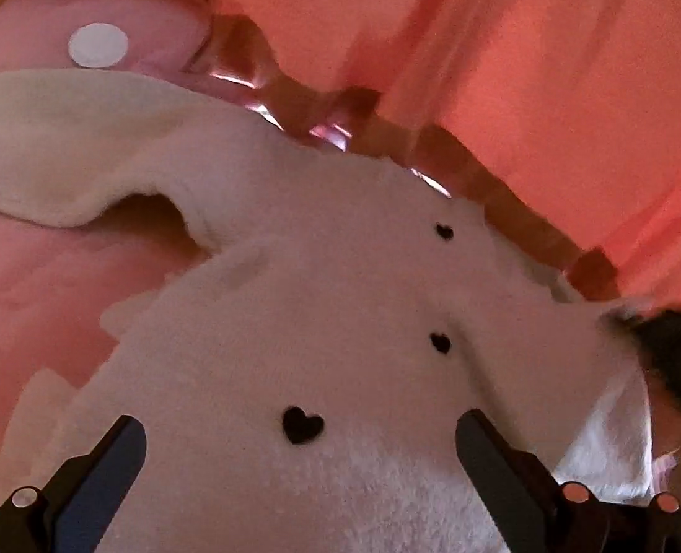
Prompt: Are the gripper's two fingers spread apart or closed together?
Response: Spread apart.

Prompt: Tell me if the small white fleece sweater near column 330, row 384 is nearer to the camera than 9.9 in. (Y/N)
Response: Y.

Prompt: Estimate how far from the lens the point near column 101, row 38 is. Tell me briefly.
Response: Somewhere near 8.9 in.

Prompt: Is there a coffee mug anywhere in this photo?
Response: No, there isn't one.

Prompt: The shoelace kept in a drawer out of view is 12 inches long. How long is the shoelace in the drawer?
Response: 12 inches.

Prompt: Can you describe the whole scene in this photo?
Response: A pale, fuzzy piece of fabric with small black heart shapes on it lies over pink and orange-red cloth. A shiny strip runs along its upper edge, and two dark gripper fingers reach in from the bottom corners.

